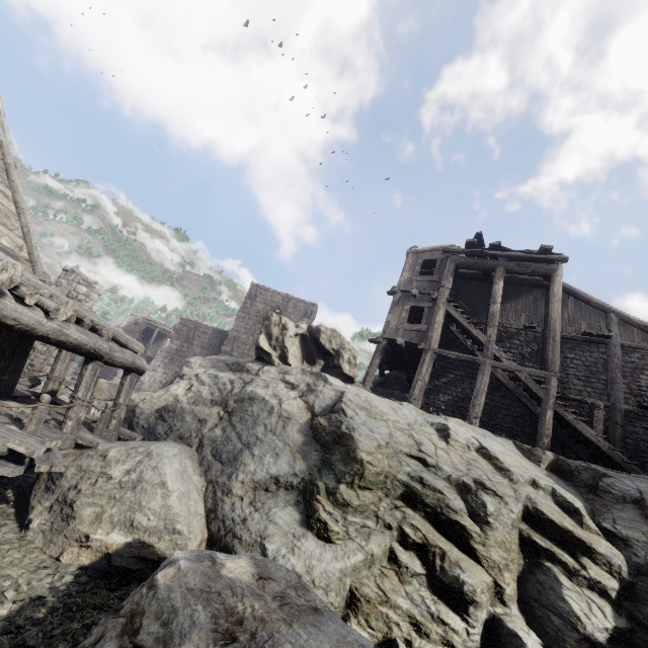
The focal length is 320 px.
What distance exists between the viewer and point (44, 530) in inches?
259

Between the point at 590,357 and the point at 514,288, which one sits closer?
the point at 590,357

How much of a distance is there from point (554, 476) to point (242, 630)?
10.6 m

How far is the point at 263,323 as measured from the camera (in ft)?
42.3

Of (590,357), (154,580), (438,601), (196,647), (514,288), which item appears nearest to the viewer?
(196,647)

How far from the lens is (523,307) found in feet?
53.3

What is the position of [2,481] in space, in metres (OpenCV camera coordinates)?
(-8.05, 3.94, 8.12)

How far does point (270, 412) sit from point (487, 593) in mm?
6366

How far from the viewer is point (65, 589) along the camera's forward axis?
555 centimetres

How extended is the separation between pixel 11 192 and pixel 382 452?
33.3 ft

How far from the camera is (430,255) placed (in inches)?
666

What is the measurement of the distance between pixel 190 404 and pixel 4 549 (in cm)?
569

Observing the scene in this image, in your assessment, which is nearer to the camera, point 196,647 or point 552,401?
point 196,647

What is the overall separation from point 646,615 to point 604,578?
894 millimetres

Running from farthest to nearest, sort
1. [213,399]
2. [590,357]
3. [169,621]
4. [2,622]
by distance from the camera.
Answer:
[590,357] → [213,399] → [2,622] → [169,621]

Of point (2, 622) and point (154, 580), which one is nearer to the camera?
point (154, 580)

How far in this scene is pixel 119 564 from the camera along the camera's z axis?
20.6ft

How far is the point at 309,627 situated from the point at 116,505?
20.9 ft

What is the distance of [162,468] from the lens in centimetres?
742

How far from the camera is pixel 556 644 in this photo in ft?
20.5

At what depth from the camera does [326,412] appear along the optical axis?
9281 mm

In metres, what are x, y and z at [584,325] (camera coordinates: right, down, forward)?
(12.08, 0.07, 15.02)

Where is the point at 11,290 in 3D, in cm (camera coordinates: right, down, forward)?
(-541, -59, 561)
